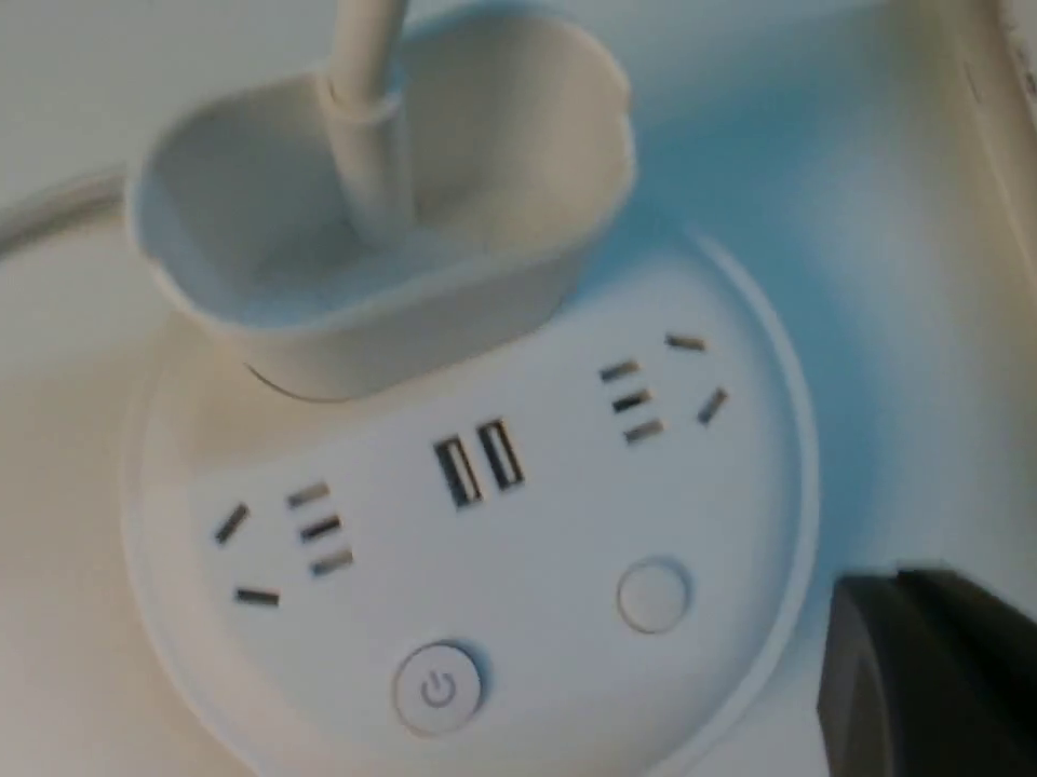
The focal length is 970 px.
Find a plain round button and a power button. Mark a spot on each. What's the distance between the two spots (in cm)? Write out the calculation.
Plain round button: pixel (654, 594), depth ~ 19.3 cm
Power button: pixel (440, 687), depth ~ 18.7 cm
Difference in the image plane ~ 4.5 cm
Depth difference = 19.3 - 18.7 = 0.6 cm
Distance = sqrt(difference in the image plane**2 + depth difference**2) = sqrt(4.5**2 + 0.6**2) = 4.5 cm
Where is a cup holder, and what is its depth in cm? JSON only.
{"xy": [374, 258], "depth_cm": 19.7}
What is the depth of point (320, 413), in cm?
19.4
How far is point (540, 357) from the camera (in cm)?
19.8
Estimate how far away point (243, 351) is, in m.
0.164
